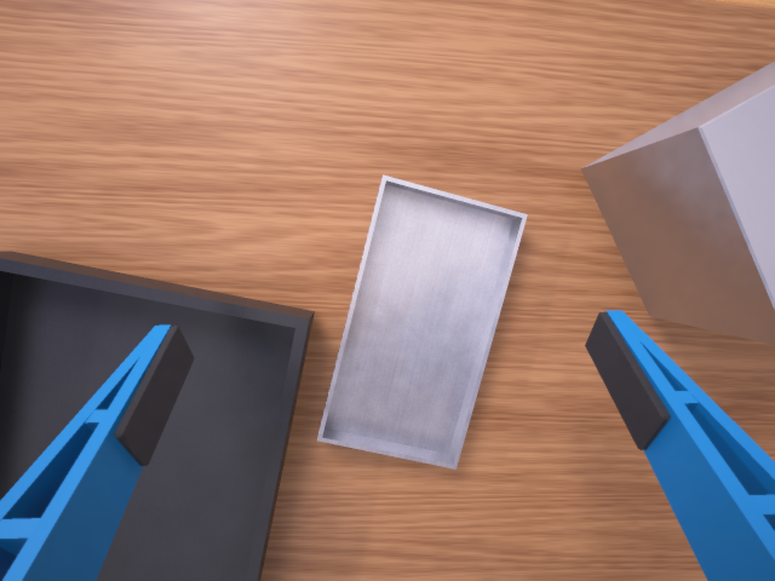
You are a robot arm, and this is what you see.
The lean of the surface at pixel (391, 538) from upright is 90 deg.
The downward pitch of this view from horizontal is 83 deg.
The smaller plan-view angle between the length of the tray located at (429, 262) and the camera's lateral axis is 76 deg.
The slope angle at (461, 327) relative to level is 0 deg.
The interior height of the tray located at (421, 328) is 0.8 cm.
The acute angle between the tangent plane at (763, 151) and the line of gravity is 90 deg.
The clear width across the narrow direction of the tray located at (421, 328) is 5.0 cm.
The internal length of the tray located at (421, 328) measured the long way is 9.4 cm.
